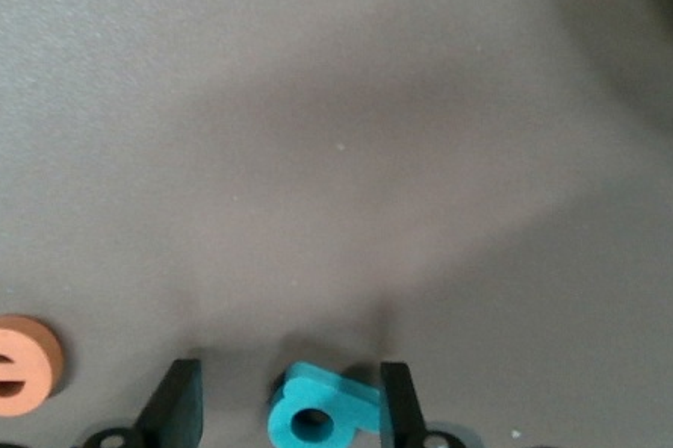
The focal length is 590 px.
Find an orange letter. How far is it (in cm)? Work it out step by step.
Location: (11, 356)
Edges: (7, 315), (7, 415)
Size in pixels = 415 - 315 = 100 px
Real size ≈ 2.7 cm
Distance = focal length * real size / size in pixels = 590 * 2.7 / 100 = 15.9 cm
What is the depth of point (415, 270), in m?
0.159
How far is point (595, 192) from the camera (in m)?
0.156
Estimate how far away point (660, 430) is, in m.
0.173
